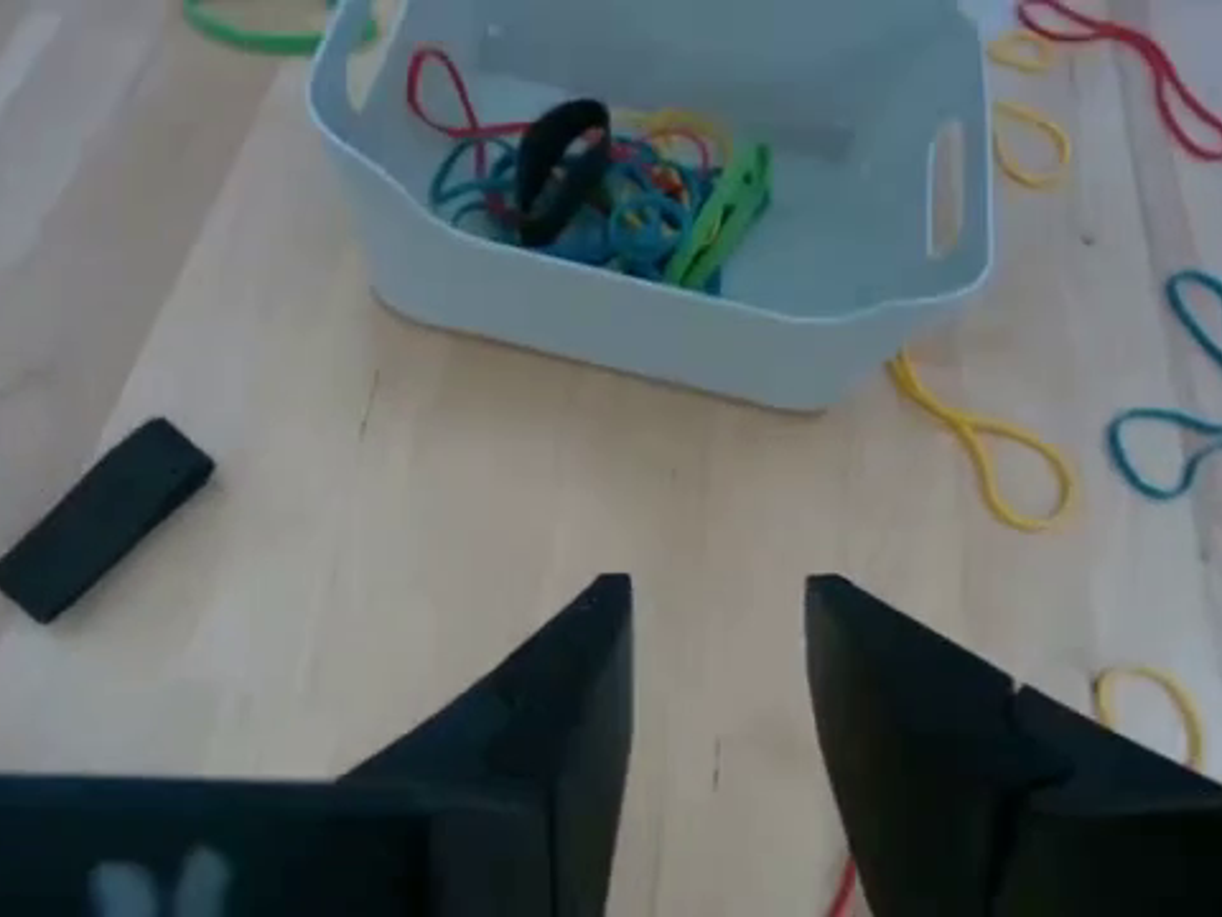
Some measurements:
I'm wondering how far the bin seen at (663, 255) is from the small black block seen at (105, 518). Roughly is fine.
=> about 191 mm
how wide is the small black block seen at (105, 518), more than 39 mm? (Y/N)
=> N
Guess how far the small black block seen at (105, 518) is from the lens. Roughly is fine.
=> about 223 mm
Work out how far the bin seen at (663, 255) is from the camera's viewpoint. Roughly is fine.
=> about 291 mm
